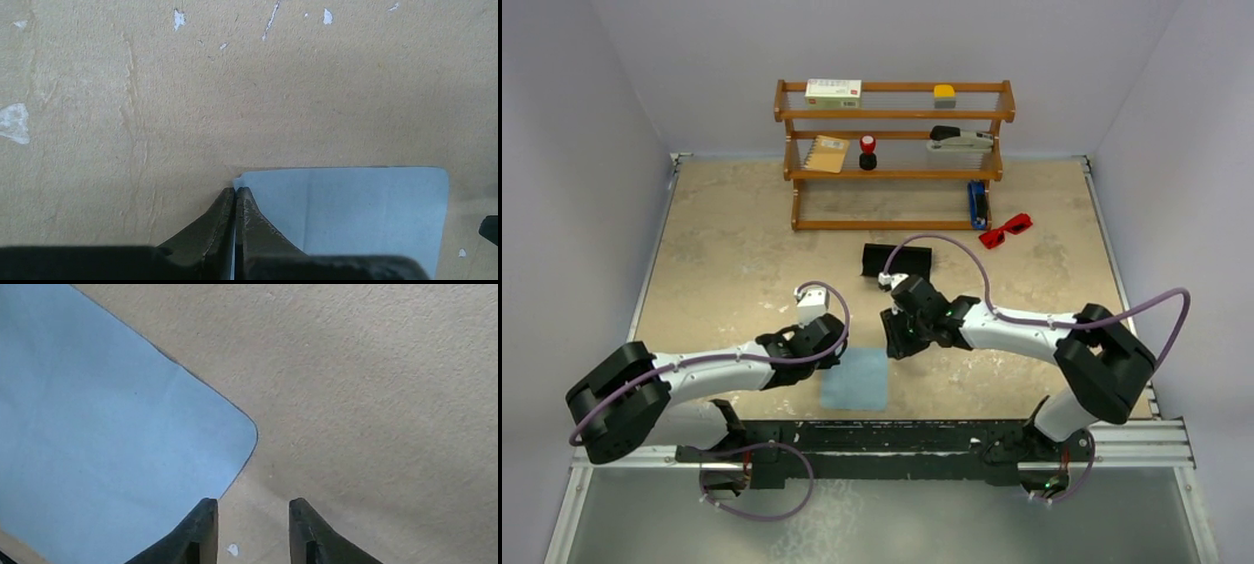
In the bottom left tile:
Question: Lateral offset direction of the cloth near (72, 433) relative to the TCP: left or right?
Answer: left

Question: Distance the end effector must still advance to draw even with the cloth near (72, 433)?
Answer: 4.6 centimetres

